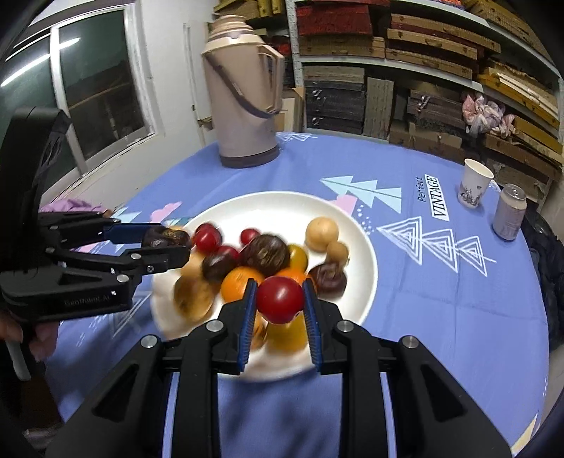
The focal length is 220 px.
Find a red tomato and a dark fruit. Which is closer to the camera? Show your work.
Red tomato: at (279, 295), depth ≈ 10.9 cm
Dark fruit: at (267, 253), depth ≈ 20.2 cm
Compare the depths: 10.9 < 20.2
Closer to the camera: red tomato
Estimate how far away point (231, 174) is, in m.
0.48
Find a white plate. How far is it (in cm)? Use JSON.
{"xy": [282, 214], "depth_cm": 31.8}
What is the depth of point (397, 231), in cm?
28.8
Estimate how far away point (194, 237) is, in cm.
25.9
